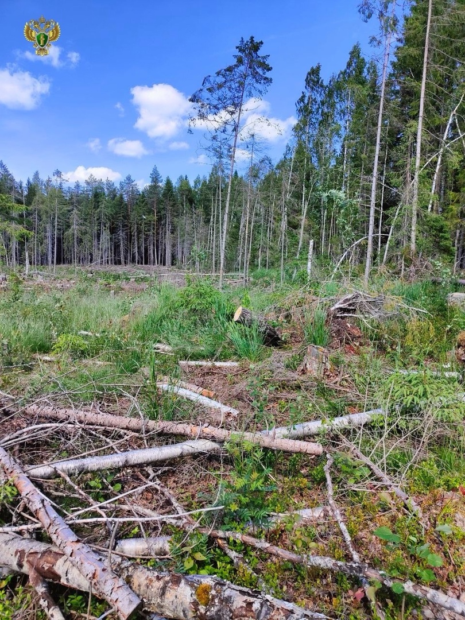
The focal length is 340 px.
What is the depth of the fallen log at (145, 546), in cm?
175.5
